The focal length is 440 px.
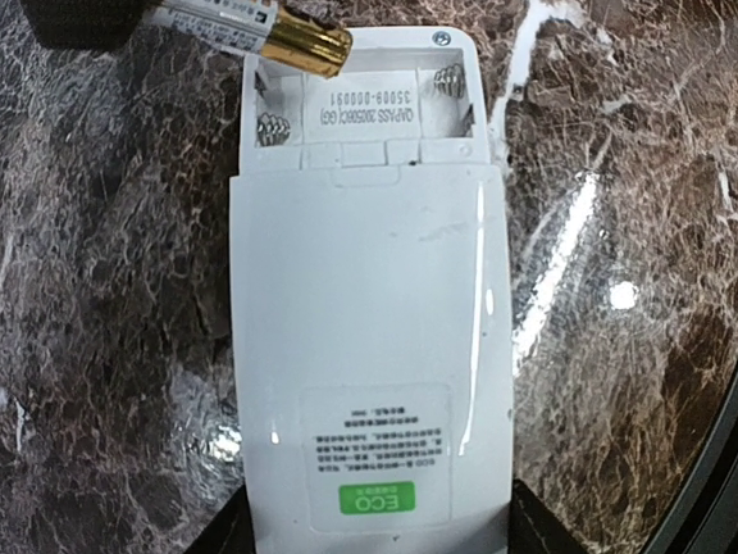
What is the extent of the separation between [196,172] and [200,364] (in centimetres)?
4.7

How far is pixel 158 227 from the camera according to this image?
100mm

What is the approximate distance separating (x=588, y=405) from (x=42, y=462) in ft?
0.501

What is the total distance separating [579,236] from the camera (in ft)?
0.321

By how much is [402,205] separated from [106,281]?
7.8cm

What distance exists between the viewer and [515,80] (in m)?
0.100

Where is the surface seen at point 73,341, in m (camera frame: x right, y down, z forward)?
(-0.079, 0.017, 0.099)

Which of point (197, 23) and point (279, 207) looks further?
point (279, 207)

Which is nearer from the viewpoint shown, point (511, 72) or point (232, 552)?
point (232, 552)

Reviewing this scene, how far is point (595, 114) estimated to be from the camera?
0.099m

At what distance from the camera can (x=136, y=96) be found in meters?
0.102

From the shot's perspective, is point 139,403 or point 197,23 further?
point 139,403

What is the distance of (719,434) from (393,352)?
10.4cm

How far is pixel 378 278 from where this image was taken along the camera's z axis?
0.081 metres

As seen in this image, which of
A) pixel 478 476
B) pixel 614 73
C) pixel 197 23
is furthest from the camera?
pixel 614 73

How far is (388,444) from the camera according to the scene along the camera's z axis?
79 mm

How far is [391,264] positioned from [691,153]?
95 mm

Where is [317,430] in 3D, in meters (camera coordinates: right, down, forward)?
(-0.010, 0.029, 0.079)

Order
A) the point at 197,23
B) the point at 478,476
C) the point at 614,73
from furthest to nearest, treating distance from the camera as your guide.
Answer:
the point at 614,73
the point at 478,476
the point at 197,23

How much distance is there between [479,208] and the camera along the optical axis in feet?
0.265

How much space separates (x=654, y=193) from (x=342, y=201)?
0.270 ft

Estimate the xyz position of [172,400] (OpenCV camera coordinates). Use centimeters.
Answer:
(-4.8, 3.0, 9.8)

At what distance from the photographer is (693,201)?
9.8cm
